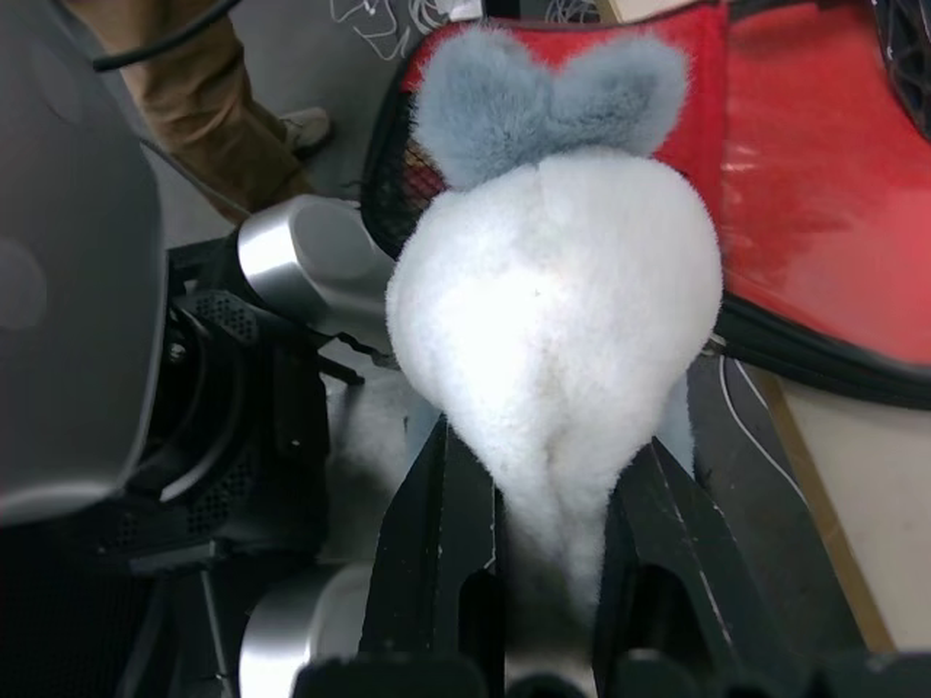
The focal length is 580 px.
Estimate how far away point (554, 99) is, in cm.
6.7
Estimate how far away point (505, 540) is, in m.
0.065
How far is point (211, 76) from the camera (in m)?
0.785
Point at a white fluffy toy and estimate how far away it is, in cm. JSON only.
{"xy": [554, 291], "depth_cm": 6.2}
